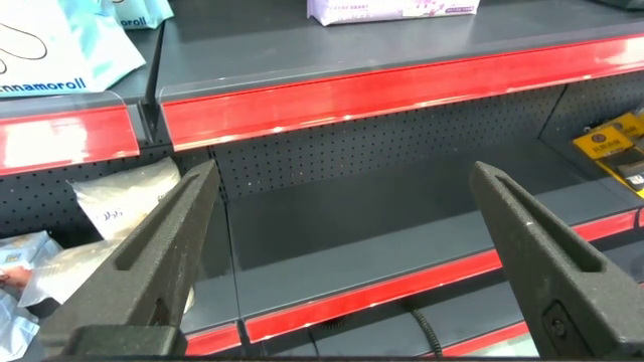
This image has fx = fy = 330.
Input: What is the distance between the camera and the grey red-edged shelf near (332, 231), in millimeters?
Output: 690
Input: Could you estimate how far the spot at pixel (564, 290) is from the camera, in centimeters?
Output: 8.1
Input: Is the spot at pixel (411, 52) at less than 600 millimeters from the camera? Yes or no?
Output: yes
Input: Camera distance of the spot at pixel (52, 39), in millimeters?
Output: 237
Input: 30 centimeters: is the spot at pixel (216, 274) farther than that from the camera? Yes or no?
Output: yes
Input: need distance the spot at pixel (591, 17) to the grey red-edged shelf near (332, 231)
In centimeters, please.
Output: 51.4
